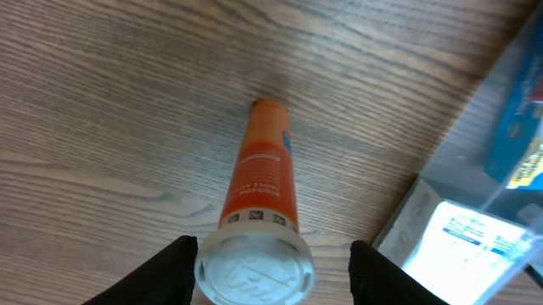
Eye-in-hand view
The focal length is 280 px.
[request] Give me the fingertip distance to the white cap.
[reply] 1.7 cm
